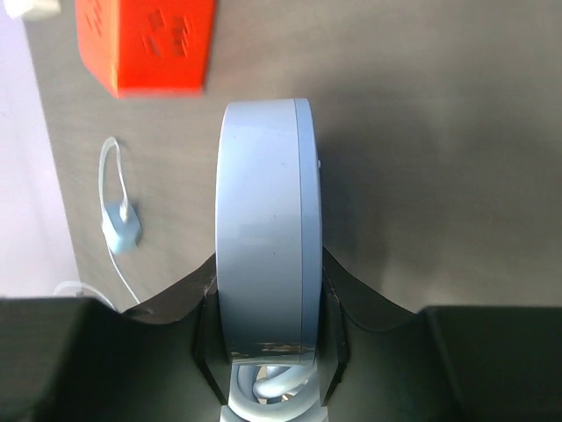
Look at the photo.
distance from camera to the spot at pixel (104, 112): 38.1 centimeters
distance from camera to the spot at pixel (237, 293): 9.3 centimeters
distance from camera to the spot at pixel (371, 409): 6.2 centimeters
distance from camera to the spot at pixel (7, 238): 64.6 centimeters
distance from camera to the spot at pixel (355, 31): 14.1 centimeters
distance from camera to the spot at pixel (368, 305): 8.0 centimeters
